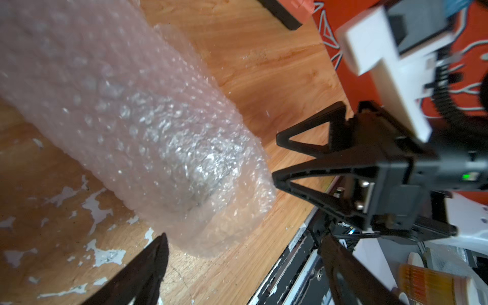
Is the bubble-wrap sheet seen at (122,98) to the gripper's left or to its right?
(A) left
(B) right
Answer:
A
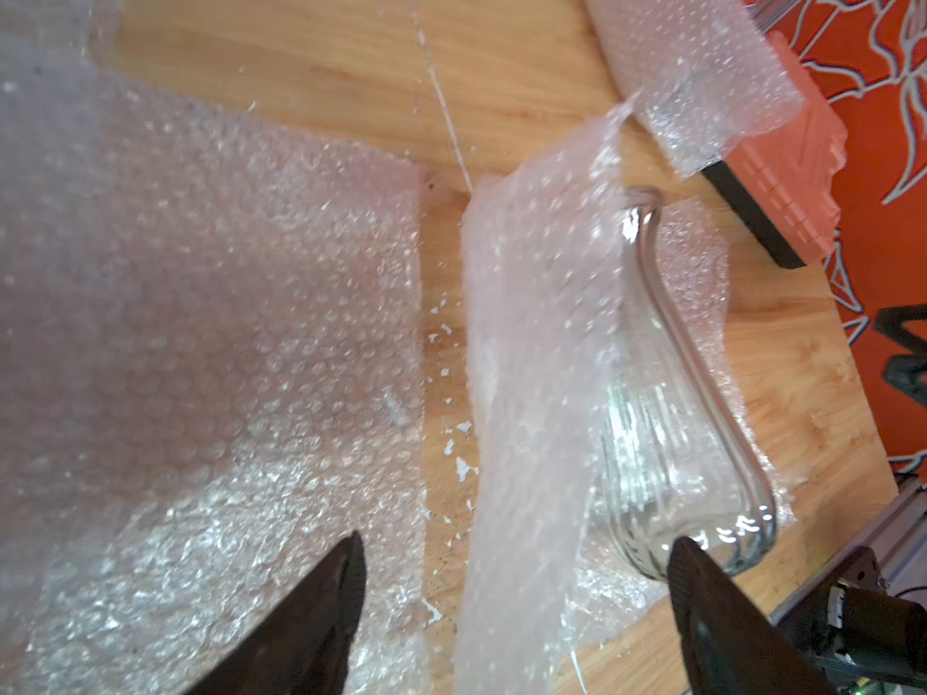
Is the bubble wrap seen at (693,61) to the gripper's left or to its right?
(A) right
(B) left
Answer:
A
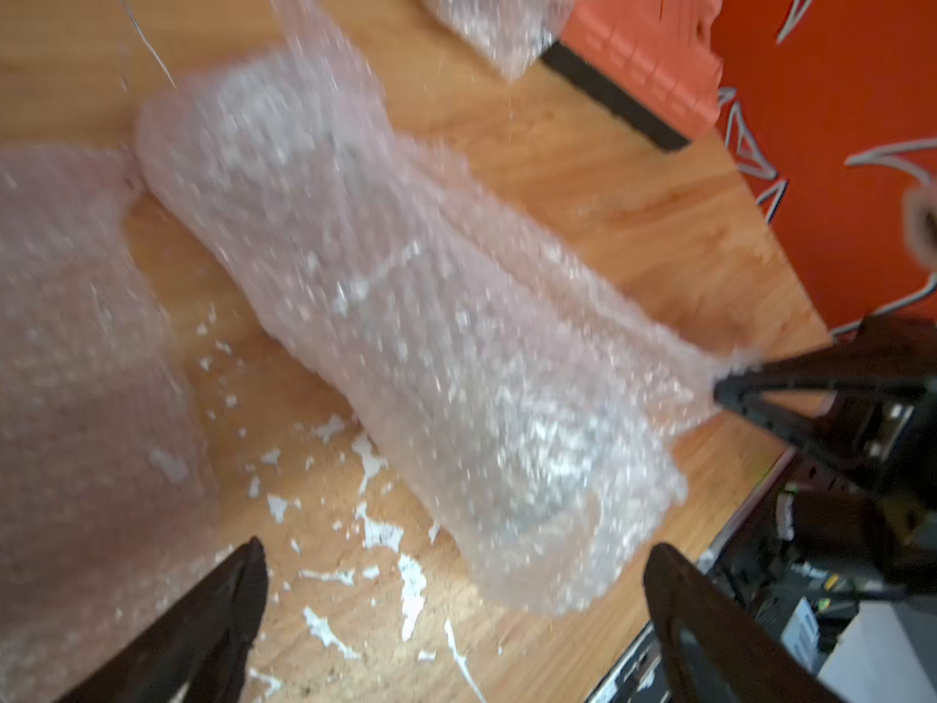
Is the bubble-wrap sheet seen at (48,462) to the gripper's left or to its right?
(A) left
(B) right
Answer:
A
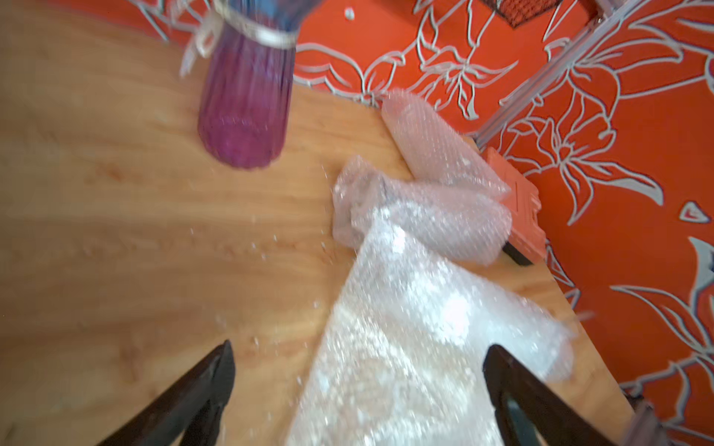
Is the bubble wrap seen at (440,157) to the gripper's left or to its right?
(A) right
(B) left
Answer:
A
